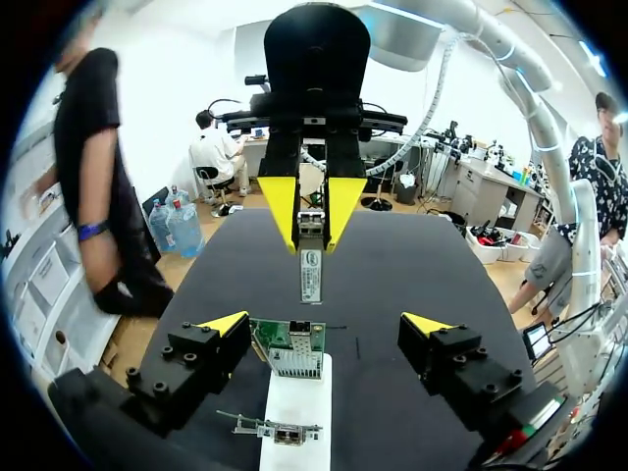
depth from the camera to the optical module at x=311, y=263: 0.11 meters
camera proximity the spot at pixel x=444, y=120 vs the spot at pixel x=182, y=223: The spot at pixel x=182, y=223
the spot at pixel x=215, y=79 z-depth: 2.10 meters
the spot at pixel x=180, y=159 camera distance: 1.97 meters
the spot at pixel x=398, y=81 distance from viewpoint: 2.01 meters
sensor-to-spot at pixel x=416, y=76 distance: 1.91 meters
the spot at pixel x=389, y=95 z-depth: 2.14 meters
